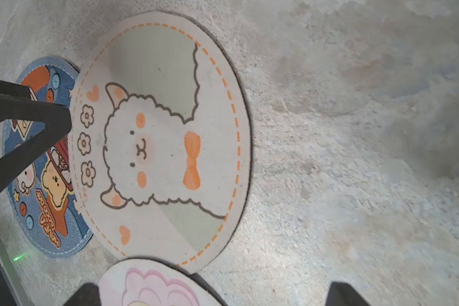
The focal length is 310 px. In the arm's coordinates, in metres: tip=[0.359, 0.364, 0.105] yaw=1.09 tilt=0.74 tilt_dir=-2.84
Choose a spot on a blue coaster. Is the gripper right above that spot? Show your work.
Blue coaster: pixel (44, 187)
Spot straight below the gripper: (304, 219)
Error right in the picture: about -0.266 m
Error up in the picture: about -0.010 m (measured parallel to the ground, though from here the point appears above the landing spot)
Picture right, in the arm's axes = (cos(yaw), sin(yaw)) = (cos(1.09), sin(1.09)) = (0.462, 0.887)
Picture up, in the arm's axes = (-sin(yaw), cos(yaw)) = (-0.887, 0.462)
Move = error right * picture right + error up * picture up = -0.266 * (0.462, 0.887) + (-0.010) * (-0.887, 0.462) = (-0.114, -0.241) m
Goal = tip + move = (0.359, 0.364) + (-0.114, -0.241) = (0.245, 0.123) m
Distance to move = sqrt((-0.114)^2 + (-0.241)^2) = 0.267 m
Lined up (within 0.02 m)? 0.267 >= 0.02, so no
